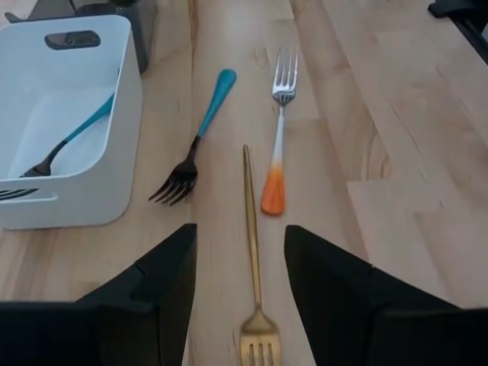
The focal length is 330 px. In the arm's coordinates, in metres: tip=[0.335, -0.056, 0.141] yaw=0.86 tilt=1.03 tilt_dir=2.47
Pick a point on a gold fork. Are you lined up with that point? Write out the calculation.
Gold fork: at (260, 333)
Going straight down, the gripper lands at: (245, 348)
Gap right in the picture ≈ 0.011 m
Gap up in the picture ≈ 0.009 m
Picture right, in the arm's axes = (cos(yaw), sin(yaw)) = (cos(0.86), sin(0.86)) = (0.652, 0.758)
Picture up, in the arm's axes = (-sin(yaw), cos(yaw)) = (-0.758, 0.652)
Move = gap right * picture right + gap up * picture up = 0.011 * (0.652, 0.758) + 0.009 * (-0.758, 0.652) = (0.000, 0.014) m
New position = tip + move = (0.335, -0.056) + (0.000, 0.014) = (0.335, -0.042) m
Length of the move = sqrt(0.000^2 + 0.014^2) = 0.014 m
Lined up (within 0.02 m)? 0.014 < 0.02, so yes
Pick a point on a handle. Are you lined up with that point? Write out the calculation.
Handle: at (227, 79)
Going straight down, the gripper lands at: (245, 348)
Gap right in the picture ≈ -0.006 m
Gap up in the picture ≈ 0.277 m
Picture right, in the arm's axes = (cos(yaw), sin(yaw)) = (cos(0.86), sin(0.86)) = (0.652, 0.758)
Picture up, in the arm's axes = (-sin(yaw), cos(yaw)) = (-0.758, 0.652)
Move = gap right * picture right + gap up * picture up = -0.006 * (0.652, 0.758) + 0.277 * (-0.758, 0.652) = (-0.214, 0.176) m
New position = tip + move = (0.335, -0.056) + (-0.214, 0.176) = (0.121, 0.120) m
Length of the move = sqrt((-0.214)^2 + 0.176^2) = 0.277 m
Lined up (within 0.02 m)? 0.277 >= 0.02, so no
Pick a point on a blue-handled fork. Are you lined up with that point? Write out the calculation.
Blue-handled fork: at (179, 184)
Going straight down, the gripper lands at: (245, 348)
Gap right in the picture ≈ -0.053 m
Gap up in the picture ≈ 0.135 m
Picture right, in the arm's axes = (cos(yaw), sin(yaw)) = (cos(0.86), sin(0.86)) = (0.652, 0.758)
Picture up, in the arm's axes = (-sin(yaw), cos(yaw)) = (-0.758, 0.652)
Move = gap right * picture right + gap up * picture up = -0.053 * (0.652, 0.758) + 0.135 * (-0.758, 0.652) = (-0.137, 0.048) m
New position = tip + move = (0.335, -0.056) + (-0.137, 0.048) = (0.198, -0.008) m
Length of the move = sqrt((-0.137)^2 + 0.048^2) = 0.145 m
Lined up (within 0.02 m)? 0.145 >= 0.02, so no
